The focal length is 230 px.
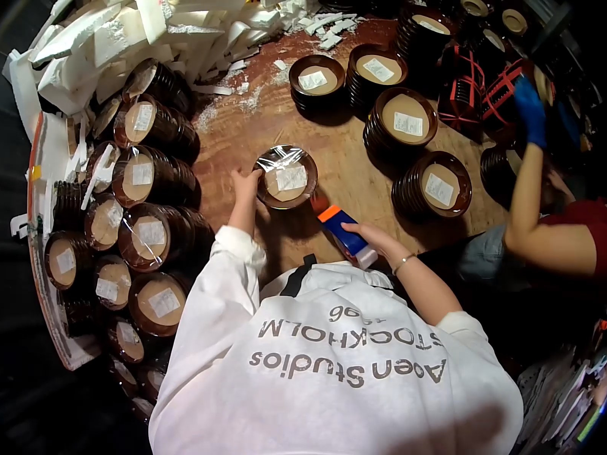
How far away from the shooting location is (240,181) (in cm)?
45.3

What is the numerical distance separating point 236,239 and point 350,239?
25.0cm

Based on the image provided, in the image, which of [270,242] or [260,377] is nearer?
[260,377]

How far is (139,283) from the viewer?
0.390 m

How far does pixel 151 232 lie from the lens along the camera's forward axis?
431 millimetres

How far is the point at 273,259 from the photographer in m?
0.628

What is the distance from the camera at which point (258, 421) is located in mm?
139

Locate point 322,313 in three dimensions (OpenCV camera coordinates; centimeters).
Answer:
(2.4, 10.8, 27.9)

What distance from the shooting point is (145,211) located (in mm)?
398

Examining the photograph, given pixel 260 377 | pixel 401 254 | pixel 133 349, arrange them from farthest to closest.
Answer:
pixel 133 349 → pixel 401 254 → pixel 260 377

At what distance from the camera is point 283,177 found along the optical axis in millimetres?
536

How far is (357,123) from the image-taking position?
0.623 meters

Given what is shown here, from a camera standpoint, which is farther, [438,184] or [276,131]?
[276,131]

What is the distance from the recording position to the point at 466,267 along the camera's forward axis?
656 mm

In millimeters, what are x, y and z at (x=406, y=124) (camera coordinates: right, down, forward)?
(234, -234, 454)

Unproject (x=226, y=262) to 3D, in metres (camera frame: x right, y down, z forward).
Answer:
(-0.119, 0.054, 0.346)

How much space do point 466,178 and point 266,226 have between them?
51.8 centimetres

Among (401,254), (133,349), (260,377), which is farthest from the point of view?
(133,349)

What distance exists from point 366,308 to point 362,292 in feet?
0.107

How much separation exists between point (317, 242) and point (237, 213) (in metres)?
0.263

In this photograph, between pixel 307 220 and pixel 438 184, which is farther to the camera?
pixel 307 220

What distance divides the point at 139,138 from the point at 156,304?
407mm

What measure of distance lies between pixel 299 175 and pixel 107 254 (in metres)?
0.521
